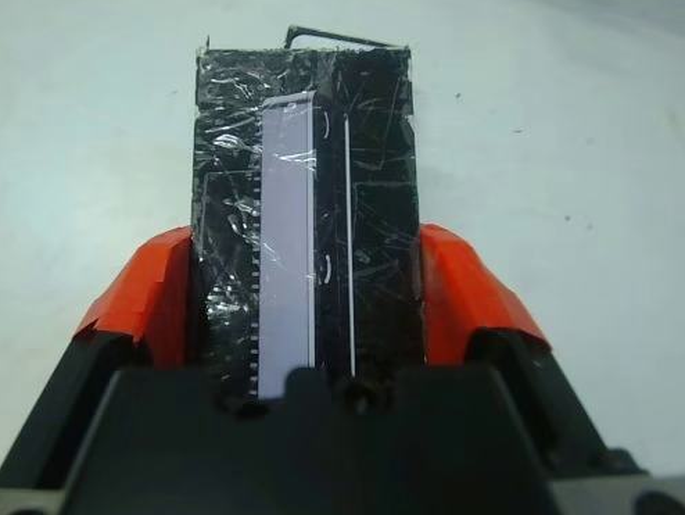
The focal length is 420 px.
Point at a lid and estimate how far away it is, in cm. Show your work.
Position in the image: (305, 176)
Opposite edges: (192, 224), (418, 222)
Size in the image = sqrt((418 - 192)^2 + (224 - 222)^2) = 226 px
Real size ≈ 6.2 cm
Depth = focal length * real size / size in the image = 420 * 6.2 / 226 = 11.5 cm
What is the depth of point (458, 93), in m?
0.197
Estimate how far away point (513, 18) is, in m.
0.232
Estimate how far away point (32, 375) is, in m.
0.119
